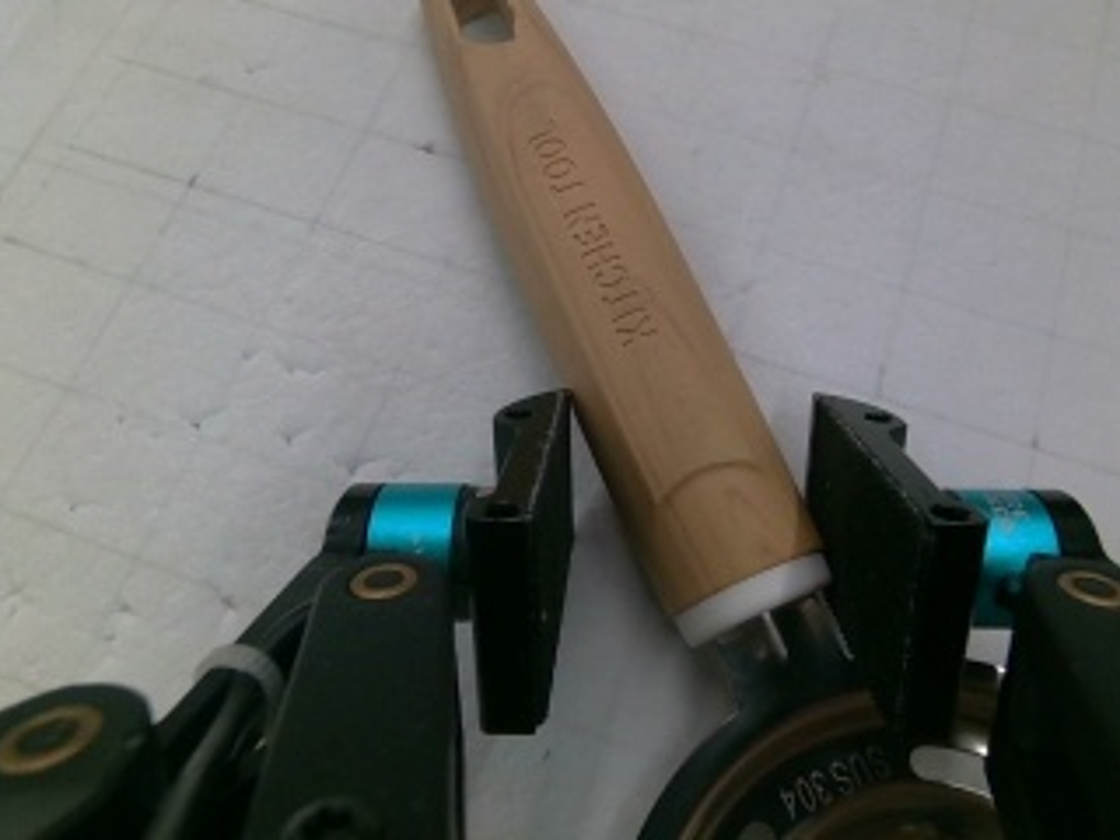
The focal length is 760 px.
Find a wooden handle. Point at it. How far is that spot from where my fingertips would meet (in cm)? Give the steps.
Where the fingertips would meet: at (684, 470), depth ≈ 11.4 cm
Wooden handle: at (687, 460), depth ≈ 9.4 cm
Ahead = object depth − fingertip depth = 9.4 − 11.4 = -2.0 cm
Right of the fingertips ≈ -0.1 cm
Down from the fingertips ≈ -0.3 cm
Distance = √(ahead² + right² + down²) = √((-2.0)² + (-0.1)² + (-0.3)²) = 2.0 cm
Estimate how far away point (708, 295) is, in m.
0.121
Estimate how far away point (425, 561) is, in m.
0.070
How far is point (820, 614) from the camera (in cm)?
8.5
